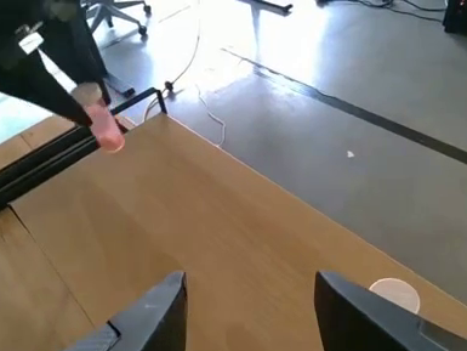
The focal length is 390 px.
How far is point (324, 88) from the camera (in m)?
2.180
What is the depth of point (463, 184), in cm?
158.4
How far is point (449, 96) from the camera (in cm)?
196.0
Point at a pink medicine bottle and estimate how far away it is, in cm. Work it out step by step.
Location: (86, 92)
Endpoints: (82, 84), (117, 150)
Apparent size = √((117 - 82)² + (150 - 84)²) = 75 px
Actual size ≈ 6.6 cm
Depth = focal length · actual size / apparent size = 390 · 6.6 / 75 = 34.3 cm
